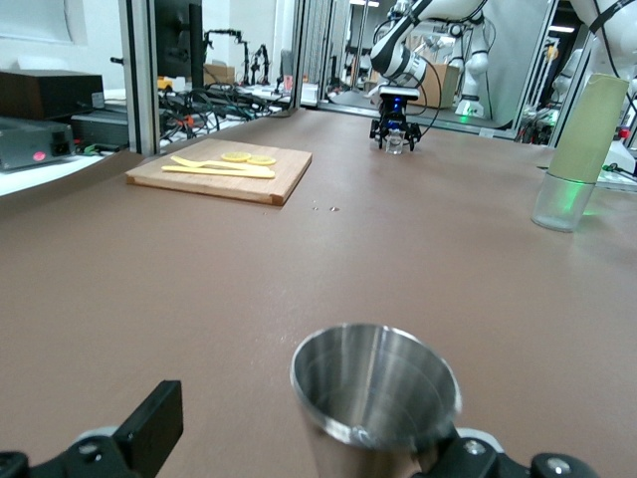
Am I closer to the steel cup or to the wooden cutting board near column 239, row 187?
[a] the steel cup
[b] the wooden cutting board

a

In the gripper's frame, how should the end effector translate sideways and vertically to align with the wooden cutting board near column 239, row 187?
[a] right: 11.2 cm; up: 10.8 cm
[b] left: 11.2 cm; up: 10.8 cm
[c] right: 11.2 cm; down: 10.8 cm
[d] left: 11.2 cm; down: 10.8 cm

b

